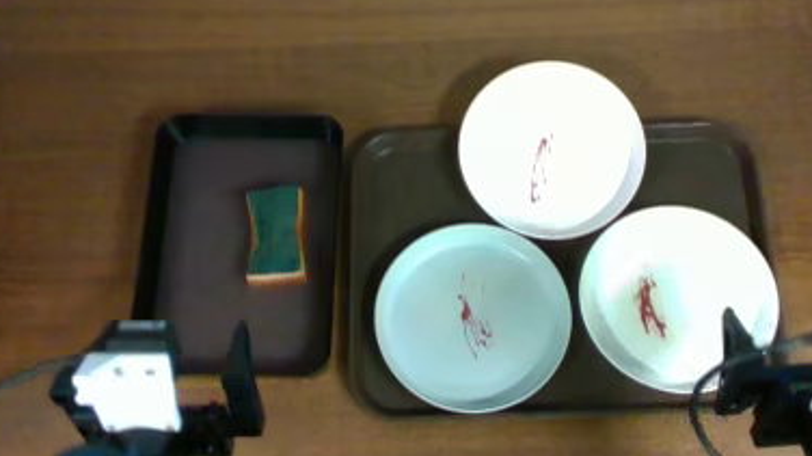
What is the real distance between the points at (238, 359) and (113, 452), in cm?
14.0
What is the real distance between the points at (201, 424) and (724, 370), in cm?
38.4
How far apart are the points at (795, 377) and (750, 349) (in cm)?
3.7
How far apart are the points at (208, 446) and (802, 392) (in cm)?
42.1
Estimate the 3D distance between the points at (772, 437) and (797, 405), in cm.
4.2
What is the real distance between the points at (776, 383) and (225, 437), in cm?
39.0
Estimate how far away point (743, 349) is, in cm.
70.0
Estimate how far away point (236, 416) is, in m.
0.724
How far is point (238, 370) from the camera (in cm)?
70.7
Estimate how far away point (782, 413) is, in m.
0.684
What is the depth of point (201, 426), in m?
0.696
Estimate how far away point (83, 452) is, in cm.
59.4
